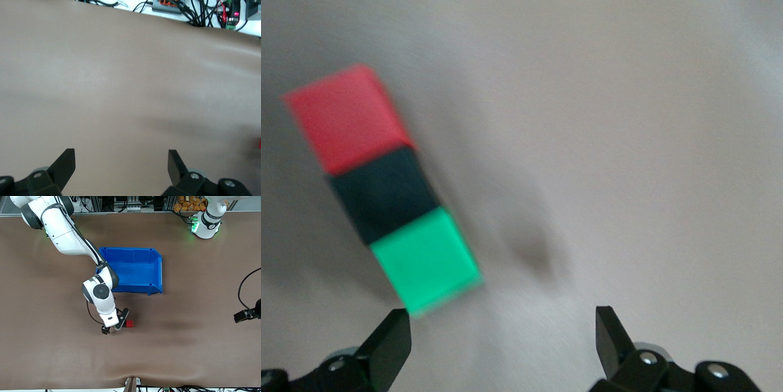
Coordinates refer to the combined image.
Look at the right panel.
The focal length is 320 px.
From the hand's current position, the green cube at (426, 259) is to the left.
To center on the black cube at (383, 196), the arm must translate left.
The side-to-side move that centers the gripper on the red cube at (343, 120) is 2.5 inches to the left.
